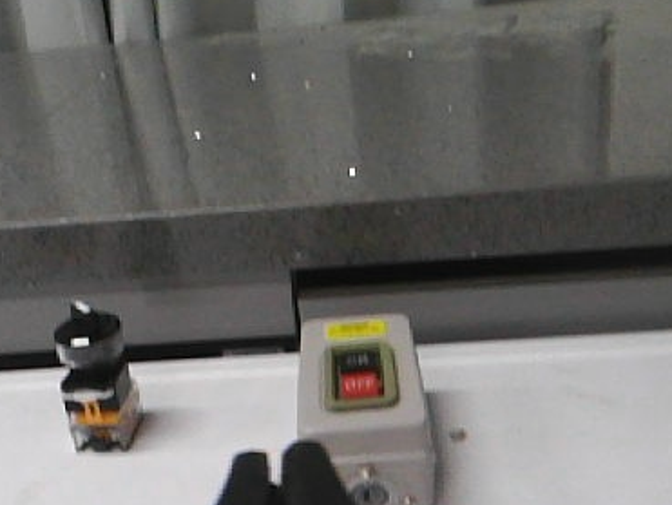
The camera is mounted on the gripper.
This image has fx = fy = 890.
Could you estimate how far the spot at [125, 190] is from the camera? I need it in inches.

21.4 in

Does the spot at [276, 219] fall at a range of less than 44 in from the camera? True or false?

True

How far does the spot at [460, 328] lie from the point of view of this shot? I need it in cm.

53.7 cm

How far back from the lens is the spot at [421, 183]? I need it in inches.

20.0 in

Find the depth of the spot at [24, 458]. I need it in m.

0.456 m

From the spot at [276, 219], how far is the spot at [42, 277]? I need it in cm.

14.2 cm

